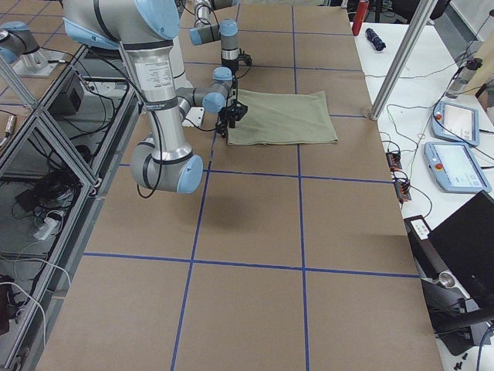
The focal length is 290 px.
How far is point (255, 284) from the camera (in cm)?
97.4
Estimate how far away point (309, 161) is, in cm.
128.6
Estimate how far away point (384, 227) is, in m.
1.091
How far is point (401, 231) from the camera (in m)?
1.090
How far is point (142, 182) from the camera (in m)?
0.843
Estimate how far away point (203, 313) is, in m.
0.922
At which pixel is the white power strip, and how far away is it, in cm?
(49, 224), 184.8 cm
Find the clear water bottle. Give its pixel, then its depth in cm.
(465, 73), 161.6 cm
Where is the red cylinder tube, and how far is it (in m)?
(360, 14), 1.989 m
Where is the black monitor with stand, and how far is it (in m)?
(454, 260), 0.932 m
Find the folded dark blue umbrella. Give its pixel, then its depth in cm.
(371, 35), 202.9 cm
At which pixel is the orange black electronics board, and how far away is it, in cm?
(402, 186), 127.9 cm
